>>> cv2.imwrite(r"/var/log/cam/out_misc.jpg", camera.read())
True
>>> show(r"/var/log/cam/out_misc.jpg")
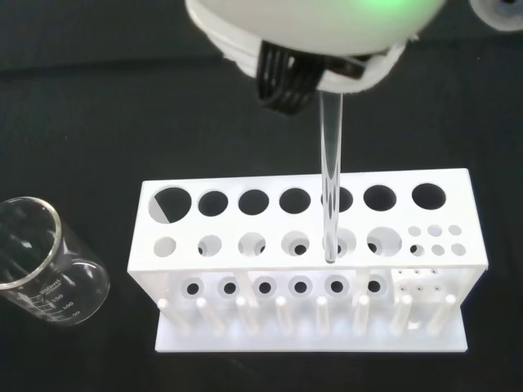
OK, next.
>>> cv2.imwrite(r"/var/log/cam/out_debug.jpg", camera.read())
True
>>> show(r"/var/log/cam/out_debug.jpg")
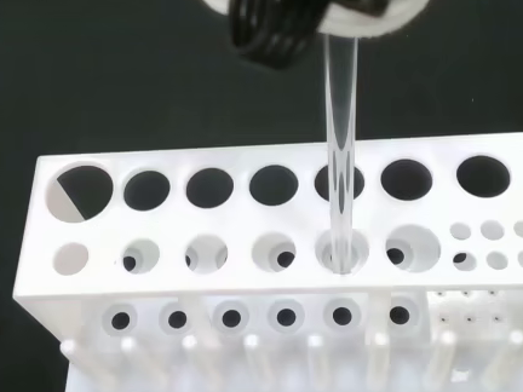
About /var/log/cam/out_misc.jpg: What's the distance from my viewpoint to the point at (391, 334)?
37.1 cm
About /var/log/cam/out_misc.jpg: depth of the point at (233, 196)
34.8 cm
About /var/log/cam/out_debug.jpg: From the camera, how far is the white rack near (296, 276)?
30.3 cm
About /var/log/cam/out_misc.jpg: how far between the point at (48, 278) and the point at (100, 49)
32.4 cm
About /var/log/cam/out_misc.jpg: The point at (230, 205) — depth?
34.4 cm
